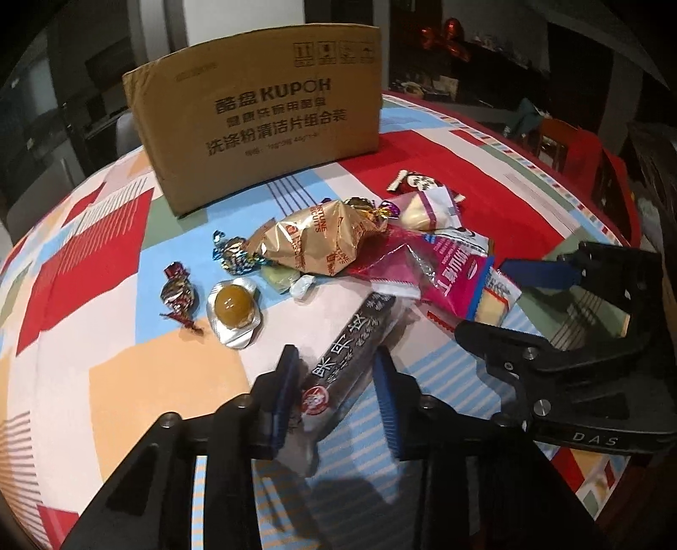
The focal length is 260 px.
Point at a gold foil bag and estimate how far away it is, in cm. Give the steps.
Location: (316, 239)
Edges: (302, 272), (329, 201)
Apparent span = sqrt((329 - 302)^2 + (272 - 201)^2) = 76 px
Actual span: about 4.3 cm
Distance = focal length * actual span / apparent span = 260 * 4.3 / 76 = 14.7 cm
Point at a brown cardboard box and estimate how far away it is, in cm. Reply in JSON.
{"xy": [238, 111], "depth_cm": 16.7}
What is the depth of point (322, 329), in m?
0.140
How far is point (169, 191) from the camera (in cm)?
18.5
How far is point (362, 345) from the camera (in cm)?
11.5
